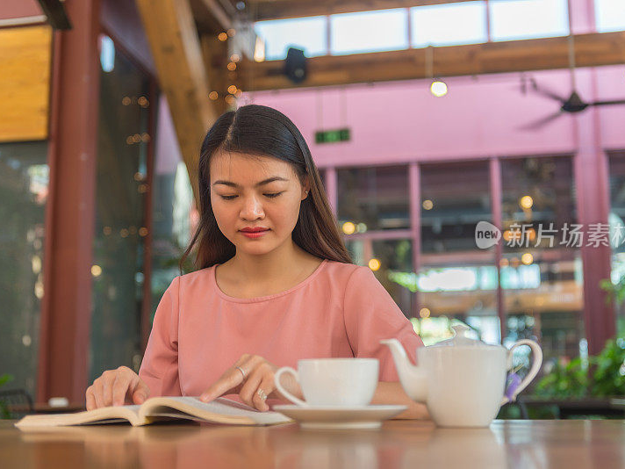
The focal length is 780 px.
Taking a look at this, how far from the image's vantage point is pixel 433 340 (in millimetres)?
8927

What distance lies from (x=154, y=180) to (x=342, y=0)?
2733mm

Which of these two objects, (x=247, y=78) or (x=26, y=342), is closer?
(x=26, y=342)

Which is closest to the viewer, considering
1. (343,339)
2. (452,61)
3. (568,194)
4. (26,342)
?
(343,339)

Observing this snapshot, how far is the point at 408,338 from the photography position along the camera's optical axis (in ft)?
4.92

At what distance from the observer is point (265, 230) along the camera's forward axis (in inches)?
64.8

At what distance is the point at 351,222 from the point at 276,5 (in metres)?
2.61

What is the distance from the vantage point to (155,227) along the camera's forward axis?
7.69 m

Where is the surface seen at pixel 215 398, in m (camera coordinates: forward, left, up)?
(1.26, 0.16, -0.26)

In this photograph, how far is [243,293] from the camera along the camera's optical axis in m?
1.81

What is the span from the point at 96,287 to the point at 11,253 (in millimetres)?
738

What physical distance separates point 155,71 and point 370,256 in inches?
125

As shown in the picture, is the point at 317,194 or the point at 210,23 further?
the point at 210,23

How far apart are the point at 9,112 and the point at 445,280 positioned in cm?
502

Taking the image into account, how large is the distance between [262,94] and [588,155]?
3.71 m

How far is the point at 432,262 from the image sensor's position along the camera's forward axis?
29.5 ft

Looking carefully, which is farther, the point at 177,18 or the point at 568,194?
the point at 568,194

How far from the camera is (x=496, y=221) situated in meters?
8.92

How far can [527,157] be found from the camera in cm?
889

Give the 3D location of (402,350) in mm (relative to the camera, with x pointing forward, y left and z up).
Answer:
(1037, -119, -154)

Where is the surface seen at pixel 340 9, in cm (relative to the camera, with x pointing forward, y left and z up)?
(825, -29, 237)

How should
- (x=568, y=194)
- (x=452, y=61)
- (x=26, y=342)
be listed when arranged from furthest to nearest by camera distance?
(x=568, y=194), (x=452, y=61), (x=26, y=342)

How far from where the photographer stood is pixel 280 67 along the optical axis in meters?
7.62
